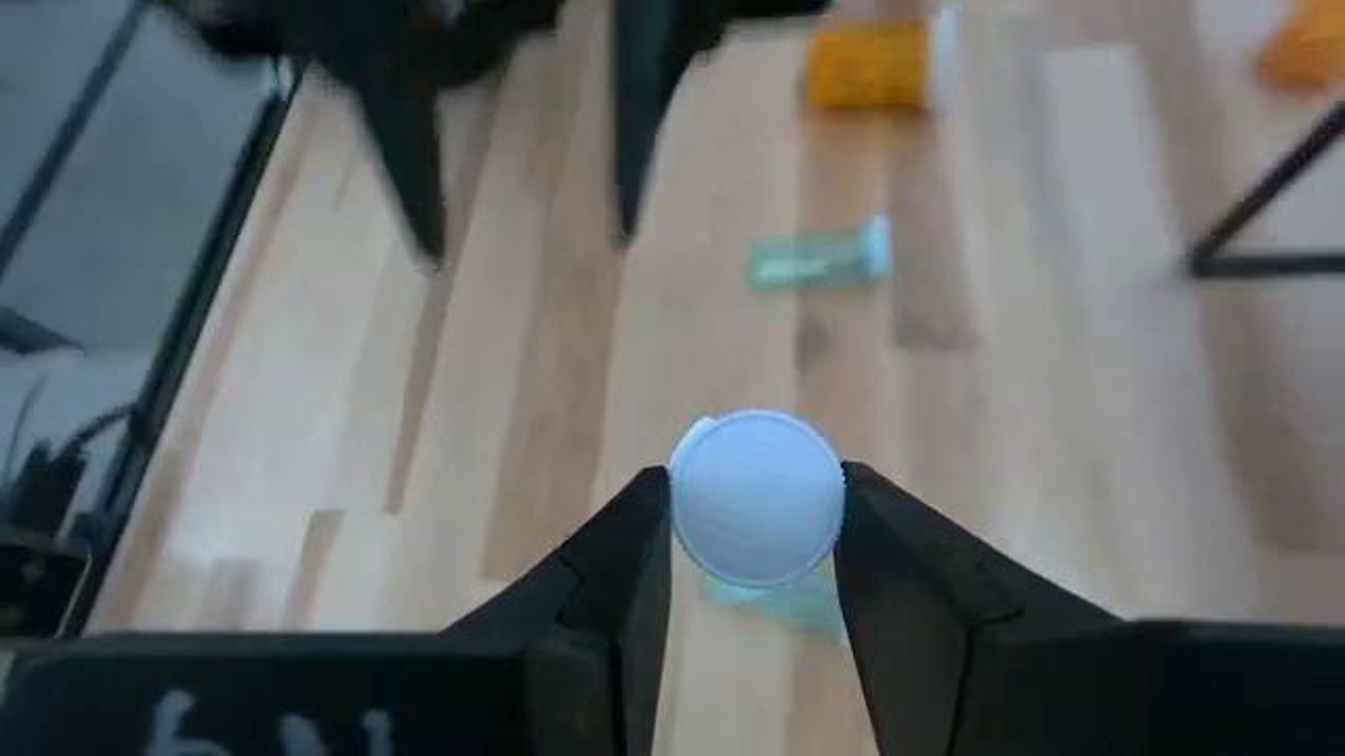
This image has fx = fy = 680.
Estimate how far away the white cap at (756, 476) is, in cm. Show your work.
Physical size: about 2.6 cm
Edges: (756, 410), (756, 586)
Apparent size = 586 - 410 = 176 px
Distance from the camera = focal length * physical size / apparent size = 680 * 2.6 / 176 = 10.0 cm
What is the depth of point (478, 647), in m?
0.039
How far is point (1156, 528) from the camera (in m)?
0.267
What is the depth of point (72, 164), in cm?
167.2
